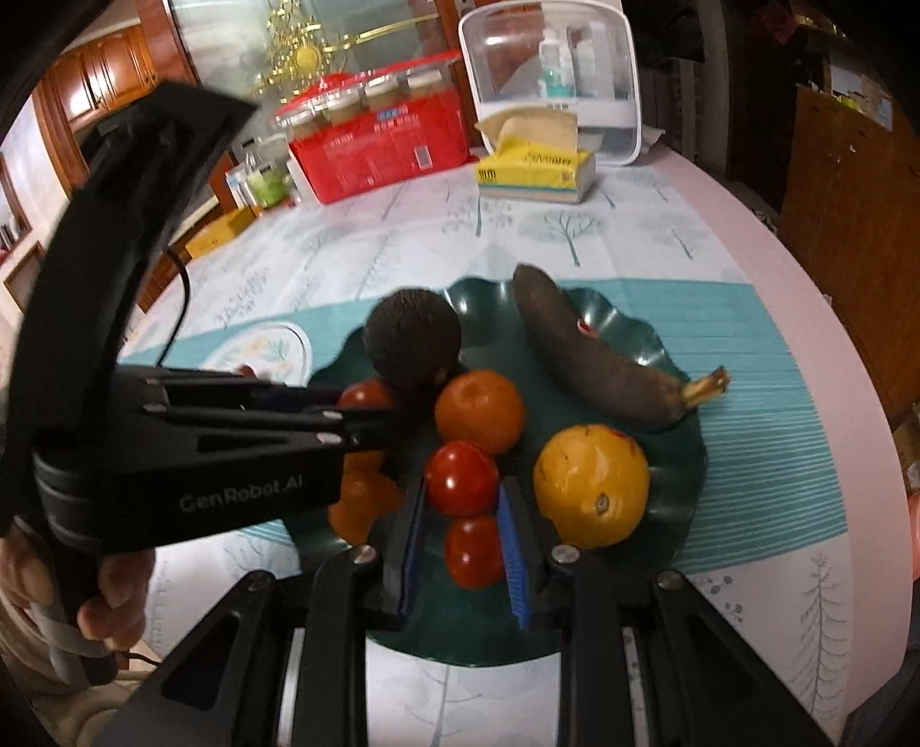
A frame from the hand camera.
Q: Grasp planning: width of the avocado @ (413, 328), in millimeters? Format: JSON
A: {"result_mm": 57}
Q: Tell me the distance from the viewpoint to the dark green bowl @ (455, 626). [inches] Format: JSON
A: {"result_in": 5.1}
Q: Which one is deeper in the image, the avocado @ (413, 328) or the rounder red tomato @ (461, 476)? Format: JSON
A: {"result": "avocado"}
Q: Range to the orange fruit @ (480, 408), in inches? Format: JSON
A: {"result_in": 6.5}
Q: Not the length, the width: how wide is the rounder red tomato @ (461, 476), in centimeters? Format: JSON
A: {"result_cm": 2.5}
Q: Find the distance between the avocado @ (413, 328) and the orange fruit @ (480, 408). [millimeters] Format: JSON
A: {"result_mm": 60}
